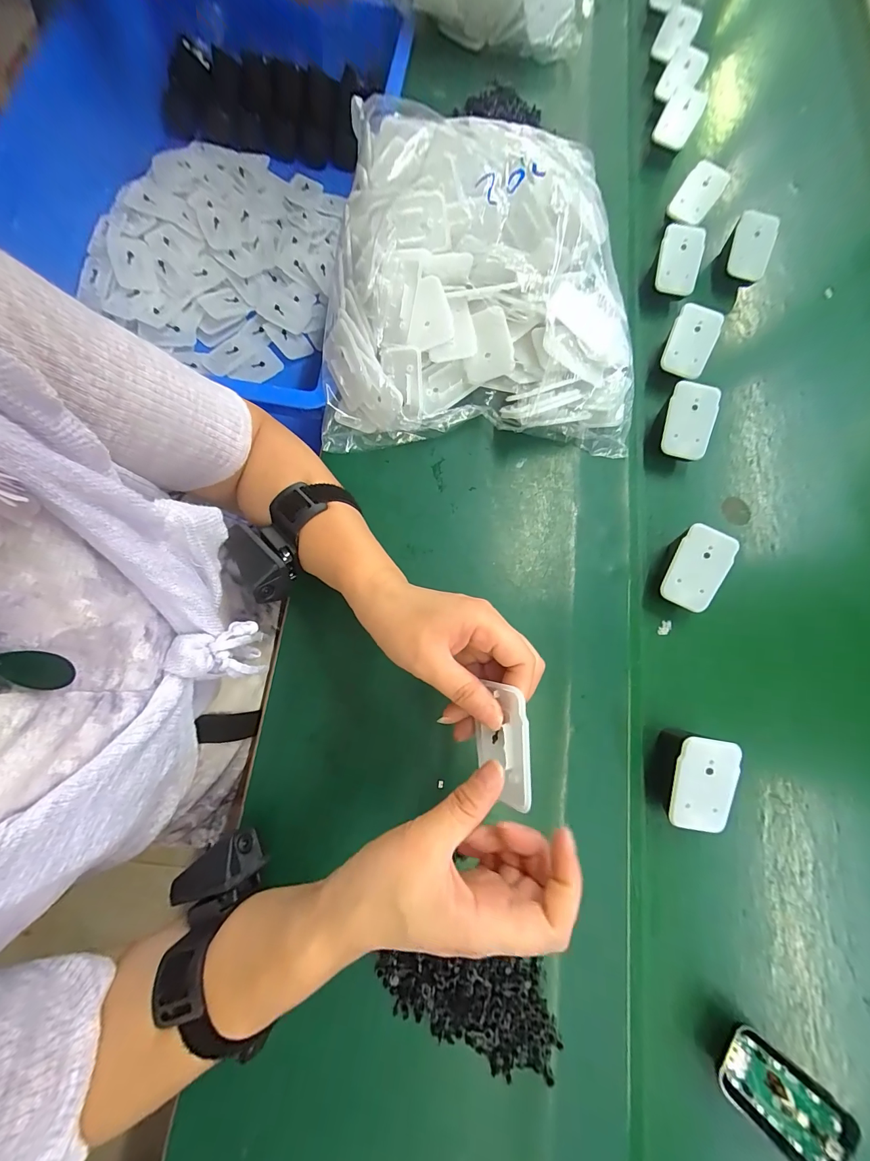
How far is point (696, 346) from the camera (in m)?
0.38
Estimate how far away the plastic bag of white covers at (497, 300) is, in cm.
36.1
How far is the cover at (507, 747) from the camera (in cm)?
22.3
